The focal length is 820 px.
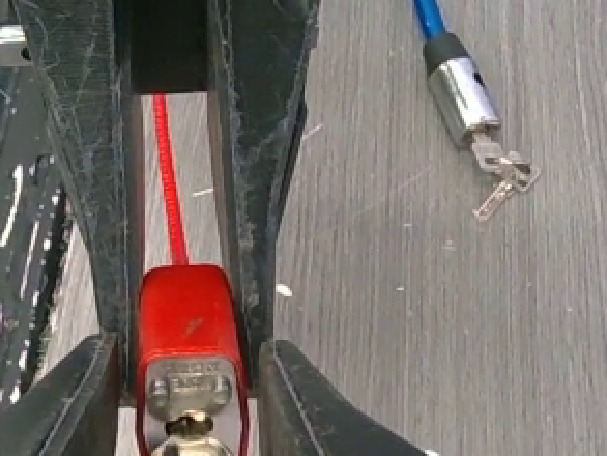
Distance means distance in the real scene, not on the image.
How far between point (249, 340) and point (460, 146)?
0.302 meters

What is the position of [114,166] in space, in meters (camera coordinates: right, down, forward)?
(-0.034, -0.011, 0.146)

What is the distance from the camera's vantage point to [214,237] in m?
0.421

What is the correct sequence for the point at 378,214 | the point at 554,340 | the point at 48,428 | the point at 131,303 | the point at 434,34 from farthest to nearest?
the point at 434,34
the point at 378,214
the point at 554,340
the point at 131,303
the point at 48,428

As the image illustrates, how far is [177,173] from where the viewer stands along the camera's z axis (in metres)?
0.438

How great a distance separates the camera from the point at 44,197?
435mm

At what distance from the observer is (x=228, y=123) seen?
14.7 centimetres

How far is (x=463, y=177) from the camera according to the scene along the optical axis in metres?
0.432

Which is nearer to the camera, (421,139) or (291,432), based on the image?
(291,432)

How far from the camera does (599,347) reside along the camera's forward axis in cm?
39.3

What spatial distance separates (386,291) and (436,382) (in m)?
0.050

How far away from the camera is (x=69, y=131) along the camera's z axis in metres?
0.143

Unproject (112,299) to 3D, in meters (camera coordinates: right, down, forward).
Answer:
(-0.036, 0.014, 0.151)

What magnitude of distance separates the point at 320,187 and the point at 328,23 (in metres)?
0.105

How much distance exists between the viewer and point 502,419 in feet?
1.247

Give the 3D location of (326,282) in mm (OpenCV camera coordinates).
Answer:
(10, 28, 410)

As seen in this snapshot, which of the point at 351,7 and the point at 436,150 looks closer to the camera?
the point at 436,150

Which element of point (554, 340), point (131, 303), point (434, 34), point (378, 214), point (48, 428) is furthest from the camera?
point (434, 34)

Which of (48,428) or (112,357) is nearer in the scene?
(48,428)

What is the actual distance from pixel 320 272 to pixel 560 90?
163mm

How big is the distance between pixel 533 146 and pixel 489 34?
73 mm

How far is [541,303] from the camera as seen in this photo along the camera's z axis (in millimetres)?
403

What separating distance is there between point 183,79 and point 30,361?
0.834ft
